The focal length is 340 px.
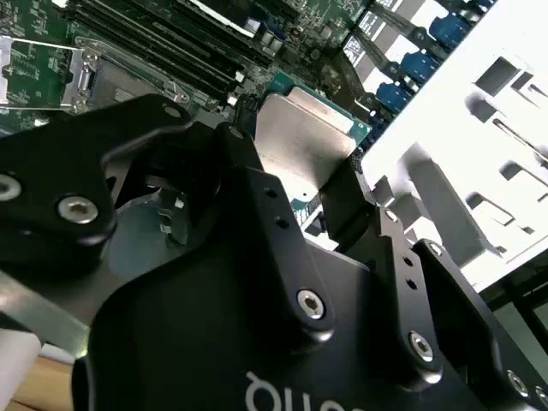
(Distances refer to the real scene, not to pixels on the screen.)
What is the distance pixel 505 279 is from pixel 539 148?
53.45 inches

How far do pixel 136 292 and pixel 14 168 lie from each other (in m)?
0.03

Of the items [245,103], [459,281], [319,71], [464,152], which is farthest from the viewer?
[464,152]

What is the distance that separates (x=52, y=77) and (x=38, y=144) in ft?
0.98

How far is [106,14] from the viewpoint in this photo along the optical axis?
0.27 metres

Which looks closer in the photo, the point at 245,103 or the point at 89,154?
the point at 89,154

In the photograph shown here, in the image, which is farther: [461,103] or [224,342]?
[461,103]

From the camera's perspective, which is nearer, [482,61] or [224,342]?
[224,342]

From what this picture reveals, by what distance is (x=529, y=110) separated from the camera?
0.32 metres

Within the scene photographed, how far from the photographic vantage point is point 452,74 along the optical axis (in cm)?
15.0

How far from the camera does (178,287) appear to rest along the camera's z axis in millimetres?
66

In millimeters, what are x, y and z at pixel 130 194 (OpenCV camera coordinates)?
(-41, -3, 99)

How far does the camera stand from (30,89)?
0.31 meters

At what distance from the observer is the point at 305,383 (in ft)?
0.20

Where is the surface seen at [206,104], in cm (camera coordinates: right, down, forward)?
(-6.1, -9.4, 31.7)

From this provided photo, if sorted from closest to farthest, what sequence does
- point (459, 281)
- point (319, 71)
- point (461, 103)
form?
1. point (459, 281)
2. point (319, 71)
3. point (461, 103)

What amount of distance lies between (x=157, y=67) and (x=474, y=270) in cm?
31.0

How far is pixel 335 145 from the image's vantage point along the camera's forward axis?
0.15 metres

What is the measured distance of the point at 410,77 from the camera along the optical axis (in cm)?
18.1

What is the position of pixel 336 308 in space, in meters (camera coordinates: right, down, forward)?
(0.015, 0.025, 0.080)

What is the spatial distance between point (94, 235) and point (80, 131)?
3.2 cm

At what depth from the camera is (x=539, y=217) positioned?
1.345ft

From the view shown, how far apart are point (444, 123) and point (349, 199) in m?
0.25
